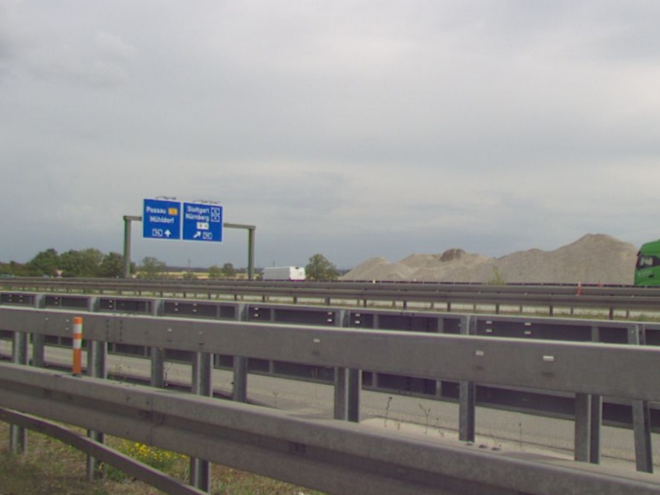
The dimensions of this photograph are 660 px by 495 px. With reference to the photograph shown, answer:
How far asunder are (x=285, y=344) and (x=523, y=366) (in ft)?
19.4

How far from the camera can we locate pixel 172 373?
11.7m

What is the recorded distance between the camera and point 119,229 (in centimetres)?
8052

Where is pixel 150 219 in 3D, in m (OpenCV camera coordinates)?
(-18.13, -2.75, 81.94)

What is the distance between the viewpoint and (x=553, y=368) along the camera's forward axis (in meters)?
11.6

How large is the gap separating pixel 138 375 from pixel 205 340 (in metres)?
5.83

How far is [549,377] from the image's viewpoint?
10593mm

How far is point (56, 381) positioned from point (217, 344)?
5.69 metres

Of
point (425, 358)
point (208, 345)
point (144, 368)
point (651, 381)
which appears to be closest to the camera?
point (651, 381)

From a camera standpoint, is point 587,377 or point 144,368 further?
point 144,368

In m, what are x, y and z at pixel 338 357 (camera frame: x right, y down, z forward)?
(0.17, 1.86, 13.51)

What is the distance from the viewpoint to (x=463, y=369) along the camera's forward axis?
453 inches

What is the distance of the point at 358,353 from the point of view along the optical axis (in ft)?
47.0

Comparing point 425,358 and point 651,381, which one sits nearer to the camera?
point 651,381

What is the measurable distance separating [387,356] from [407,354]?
0.42m

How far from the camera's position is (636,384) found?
9.74 meters

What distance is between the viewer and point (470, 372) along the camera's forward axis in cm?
1128

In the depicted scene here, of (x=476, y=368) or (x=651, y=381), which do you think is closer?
(x=651, y=381)

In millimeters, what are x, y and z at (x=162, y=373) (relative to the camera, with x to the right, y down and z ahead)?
(-2404, 1781, 11583)

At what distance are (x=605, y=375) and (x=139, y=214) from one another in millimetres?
73608

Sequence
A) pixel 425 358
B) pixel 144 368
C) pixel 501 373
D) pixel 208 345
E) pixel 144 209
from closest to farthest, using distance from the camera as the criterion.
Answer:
pixel 501 373 < pixel 144 368 < pixel 425 358 < pixel 208 345 < pixel 144 209

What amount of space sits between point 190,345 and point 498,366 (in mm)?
6892

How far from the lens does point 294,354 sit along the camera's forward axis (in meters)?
14.1
